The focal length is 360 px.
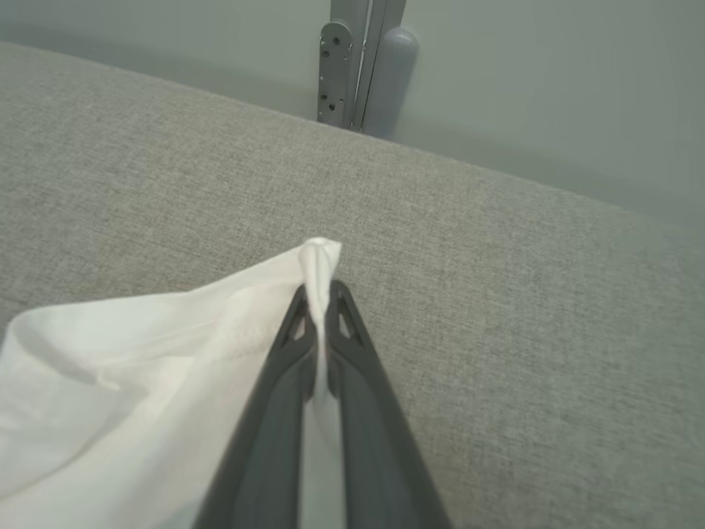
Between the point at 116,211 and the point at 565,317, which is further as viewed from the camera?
the point at 565,317

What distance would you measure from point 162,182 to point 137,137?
0.105 ft

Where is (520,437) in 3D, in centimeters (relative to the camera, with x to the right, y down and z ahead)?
(5.8, 6.0, 13.1)

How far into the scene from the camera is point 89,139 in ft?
0.489

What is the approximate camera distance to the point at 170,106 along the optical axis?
0.170 meters

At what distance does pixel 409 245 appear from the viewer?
0.518 ft

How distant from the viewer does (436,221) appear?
0.550 ft

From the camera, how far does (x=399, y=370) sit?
0.432 feet

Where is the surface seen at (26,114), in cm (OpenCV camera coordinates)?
(-15.4, -7.2, 14.9)

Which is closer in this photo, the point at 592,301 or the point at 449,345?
the point at 449,345

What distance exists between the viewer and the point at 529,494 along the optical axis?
0.408 ft

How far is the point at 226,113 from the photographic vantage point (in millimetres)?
175

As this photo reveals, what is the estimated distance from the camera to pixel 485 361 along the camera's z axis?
0.140m

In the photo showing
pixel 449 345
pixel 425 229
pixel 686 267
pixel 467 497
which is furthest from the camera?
pixel 686 267

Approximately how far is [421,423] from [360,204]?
0.091 m

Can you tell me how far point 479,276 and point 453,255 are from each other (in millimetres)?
13

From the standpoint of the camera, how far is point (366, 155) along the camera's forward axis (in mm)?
179

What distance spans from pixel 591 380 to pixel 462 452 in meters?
0.061

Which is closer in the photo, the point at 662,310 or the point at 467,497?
the point at 467,497

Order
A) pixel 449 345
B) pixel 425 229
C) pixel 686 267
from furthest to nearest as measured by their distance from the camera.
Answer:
1. pixel 686 267
2. pixel 425 229
3. pixel 449 345

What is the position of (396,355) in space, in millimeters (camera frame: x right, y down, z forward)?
(16, 33, 134)

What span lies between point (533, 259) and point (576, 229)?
0.111ft

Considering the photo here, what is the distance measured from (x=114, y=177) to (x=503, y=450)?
0.184m
